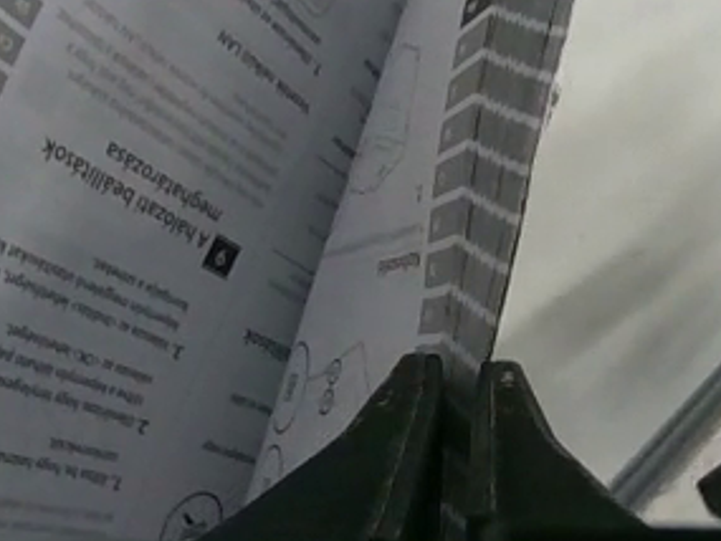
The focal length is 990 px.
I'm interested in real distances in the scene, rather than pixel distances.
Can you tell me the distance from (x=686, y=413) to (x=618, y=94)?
22.8cm

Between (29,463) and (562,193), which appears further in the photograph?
(562,193)

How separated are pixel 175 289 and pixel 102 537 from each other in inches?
2.37

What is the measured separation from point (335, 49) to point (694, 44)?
21.8 cm

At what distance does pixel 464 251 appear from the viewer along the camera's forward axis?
0.148m

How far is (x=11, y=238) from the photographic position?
0.200 meters

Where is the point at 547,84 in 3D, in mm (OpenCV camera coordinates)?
(29, -28, 148)

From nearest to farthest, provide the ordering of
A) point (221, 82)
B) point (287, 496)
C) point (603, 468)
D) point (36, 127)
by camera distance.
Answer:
1. point (287, 496)
2. point (36, 127)
3. point (221, 82)
4. point (603, 468)

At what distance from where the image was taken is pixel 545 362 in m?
0.386

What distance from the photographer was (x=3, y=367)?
0.206 m

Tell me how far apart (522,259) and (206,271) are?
145 millimetres

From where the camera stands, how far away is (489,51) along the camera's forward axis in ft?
0.491

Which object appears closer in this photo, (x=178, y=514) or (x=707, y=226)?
(x=178, y=514)

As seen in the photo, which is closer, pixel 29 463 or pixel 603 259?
pixel 29 463

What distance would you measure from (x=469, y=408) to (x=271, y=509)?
59 millimetres

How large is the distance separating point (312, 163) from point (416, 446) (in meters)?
0.157

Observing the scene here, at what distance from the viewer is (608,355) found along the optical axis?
0.428 metres

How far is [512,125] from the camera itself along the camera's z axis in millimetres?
148

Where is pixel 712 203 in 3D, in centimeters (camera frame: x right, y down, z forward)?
(17.3, -3.3, 47.1)

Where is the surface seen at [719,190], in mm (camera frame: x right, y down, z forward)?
(179, -40, 474)

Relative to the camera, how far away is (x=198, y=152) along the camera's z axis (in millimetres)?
229

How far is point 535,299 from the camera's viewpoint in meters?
0.365

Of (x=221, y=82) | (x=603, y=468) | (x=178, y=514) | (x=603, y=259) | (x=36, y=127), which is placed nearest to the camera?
(x=36, y=127)
